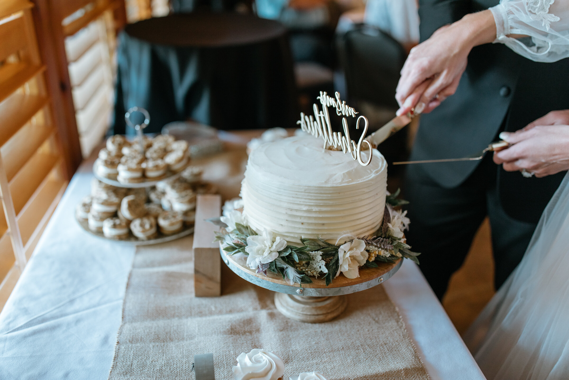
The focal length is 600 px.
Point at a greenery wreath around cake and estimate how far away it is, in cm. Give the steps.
Location: (316, 248)
Edge pixels: (222, 246), (418, 253)
Span in the image = √((418 - 222)² + (253 - 246)²) = 196 px
Actual span ≈ 32.5 cm
Distance from the camera = focal length · actual span / span in the image = 600 · 32.5 / 196 = 99.5 cm
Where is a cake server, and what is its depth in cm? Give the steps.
Location: (470, 158)
Edge pixels: (392, 164), (508, 146)
Span in the image = √((508 - 392)² + (164 - 146)²) = 117 px
Actual span ≈ 22.6 cm
Distance from the camera = focal length · actual span / span in the image = 600 · 22.6 / 117 = 115.9 cm
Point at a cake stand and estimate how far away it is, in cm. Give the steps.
Location: (315, 292)
Edge pixels: (225, 263), (390, 276)
Span in the image = √((390 - 225)² + (276 - 263)²) = 166 px
Actual span ≈ 28.0 cm
Distance from the camera = focal length · actual span / span in the image = 600 · 28.0 / 166 = 101.2 cm
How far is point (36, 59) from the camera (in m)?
1.418
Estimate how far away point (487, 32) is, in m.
1.122
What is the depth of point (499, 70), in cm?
123.1
